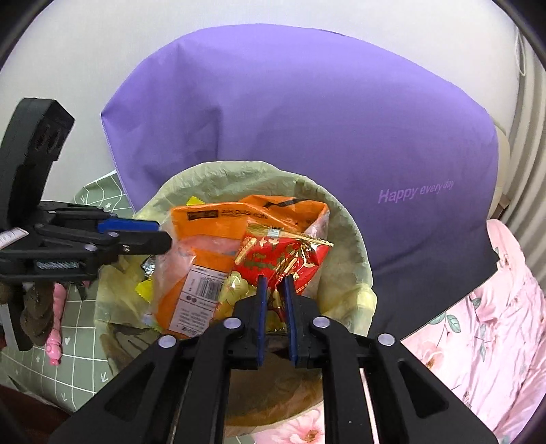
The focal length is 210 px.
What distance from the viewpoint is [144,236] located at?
0.426 feet

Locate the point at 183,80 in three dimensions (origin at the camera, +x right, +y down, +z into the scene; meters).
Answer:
(-0.118, -0.195, 0.208)

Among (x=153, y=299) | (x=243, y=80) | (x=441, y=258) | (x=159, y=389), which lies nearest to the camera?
(x=159, y=389)

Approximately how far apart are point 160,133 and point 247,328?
11.35 inches

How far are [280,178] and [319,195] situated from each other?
1.59 inches

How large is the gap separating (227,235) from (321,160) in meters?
0.170

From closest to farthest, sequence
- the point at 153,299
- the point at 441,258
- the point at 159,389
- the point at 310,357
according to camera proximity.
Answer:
the point at 159,389 < the point at 310,357 < the point at 153,299 < the point at 441,258

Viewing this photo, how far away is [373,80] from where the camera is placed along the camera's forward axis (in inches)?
9.22

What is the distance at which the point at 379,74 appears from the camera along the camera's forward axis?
0.770 ft

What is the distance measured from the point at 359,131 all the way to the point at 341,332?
0.277 m

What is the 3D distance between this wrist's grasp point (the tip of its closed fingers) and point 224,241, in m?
0.066

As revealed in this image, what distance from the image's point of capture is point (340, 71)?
22.2cm

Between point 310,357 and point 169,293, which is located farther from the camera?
point 169,293

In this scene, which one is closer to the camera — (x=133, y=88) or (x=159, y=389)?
(x=159, y=389)

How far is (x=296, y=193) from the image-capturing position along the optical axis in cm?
18.7

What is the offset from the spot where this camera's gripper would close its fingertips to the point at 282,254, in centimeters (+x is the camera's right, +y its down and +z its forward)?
(0.5, -1.9, 0.8)

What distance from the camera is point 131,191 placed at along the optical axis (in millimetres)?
279

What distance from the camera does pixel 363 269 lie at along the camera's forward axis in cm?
12.5

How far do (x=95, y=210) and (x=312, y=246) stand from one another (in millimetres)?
184

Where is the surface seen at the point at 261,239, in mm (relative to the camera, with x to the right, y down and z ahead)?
(-7, 7, 141)

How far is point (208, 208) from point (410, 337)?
1.473 feet

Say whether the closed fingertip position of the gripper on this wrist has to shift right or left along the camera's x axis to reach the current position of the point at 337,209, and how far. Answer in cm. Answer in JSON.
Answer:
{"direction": "right", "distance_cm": 5.0}

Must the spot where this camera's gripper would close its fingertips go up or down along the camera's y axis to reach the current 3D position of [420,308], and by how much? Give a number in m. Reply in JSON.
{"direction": "down", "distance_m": 0.147}

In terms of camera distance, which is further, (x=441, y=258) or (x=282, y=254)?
(x=441, y=258)

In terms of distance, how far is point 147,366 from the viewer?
0.052m

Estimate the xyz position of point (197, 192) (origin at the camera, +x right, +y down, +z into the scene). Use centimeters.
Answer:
(-7.6, -3.7, 19.9)

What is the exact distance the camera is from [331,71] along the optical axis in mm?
219
